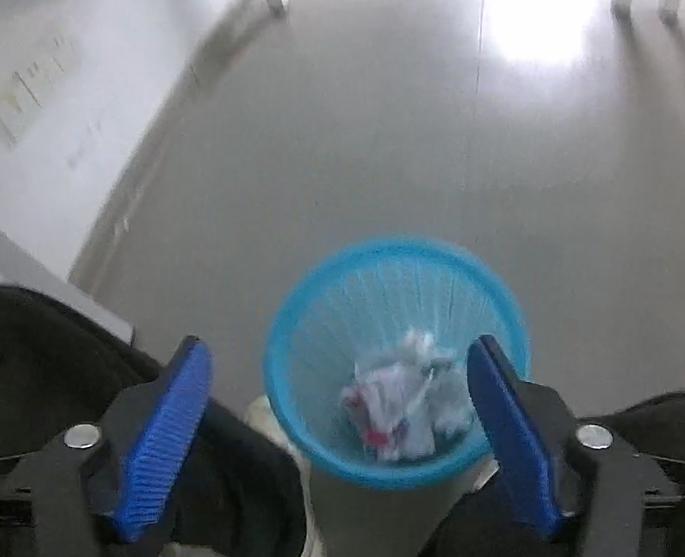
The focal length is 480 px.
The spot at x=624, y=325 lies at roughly seventy-two centimetres from the camera.
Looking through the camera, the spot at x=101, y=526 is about seven centimetres away.
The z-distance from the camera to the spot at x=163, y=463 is nine centimetres.
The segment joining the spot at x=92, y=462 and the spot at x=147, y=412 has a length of two centimetres.
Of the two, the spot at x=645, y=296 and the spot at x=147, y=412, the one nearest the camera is the spot at x=147, y=412.
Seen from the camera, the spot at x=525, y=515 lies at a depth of eight centimetres.
